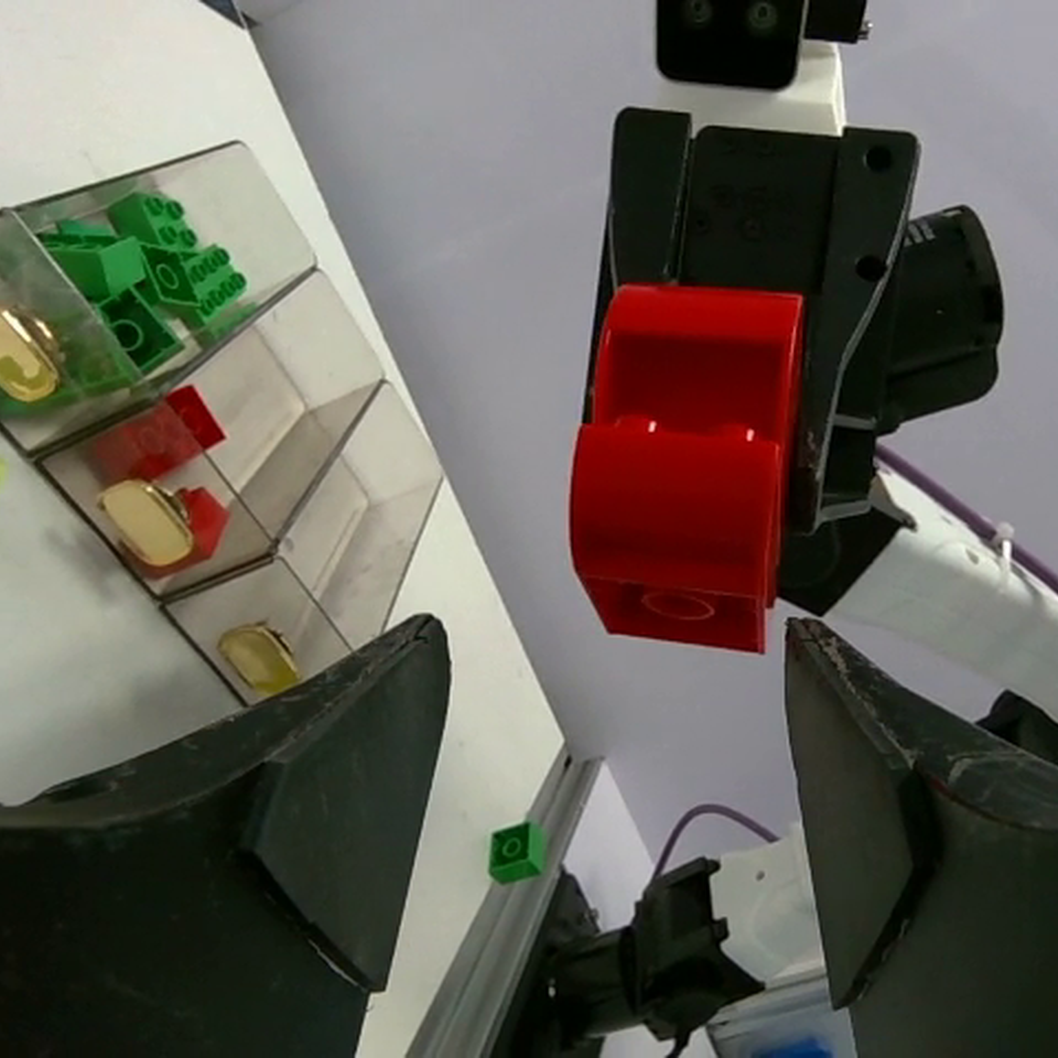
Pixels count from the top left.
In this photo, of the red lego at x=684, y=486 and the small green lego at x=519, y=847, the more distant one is the small green lego.
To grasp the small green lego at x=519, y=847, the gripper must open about 4 centimeters.
